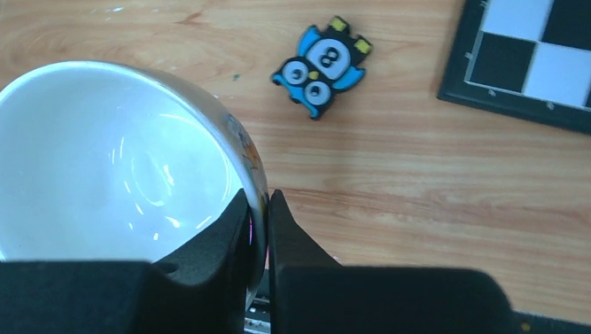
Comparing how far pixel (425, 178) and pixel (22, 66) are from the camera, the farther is pixel (22, 66).
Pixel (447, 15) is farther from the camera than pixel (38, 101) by 5.8 inches.
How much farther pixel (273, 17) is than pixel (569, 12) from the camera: 2.2 inches.
